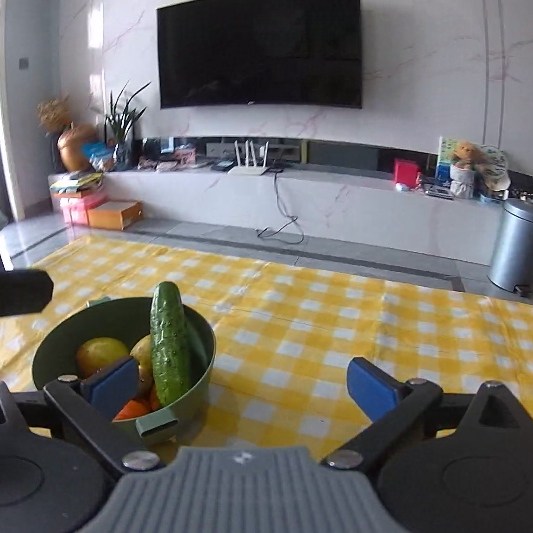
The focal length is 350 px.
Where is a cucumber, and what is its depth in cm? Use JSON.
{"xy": [170, 349], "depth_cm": 32.5}
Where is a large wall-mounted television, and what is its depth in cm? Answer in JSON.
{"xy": [273, 46], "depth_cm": 157.9}
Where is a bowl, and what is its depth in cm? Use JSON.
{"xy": [122, 320], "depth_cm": 41.8}
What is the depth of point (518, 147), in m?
1.380
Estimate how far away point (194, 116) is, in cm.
203.7
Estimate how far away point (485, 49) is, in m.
1.216
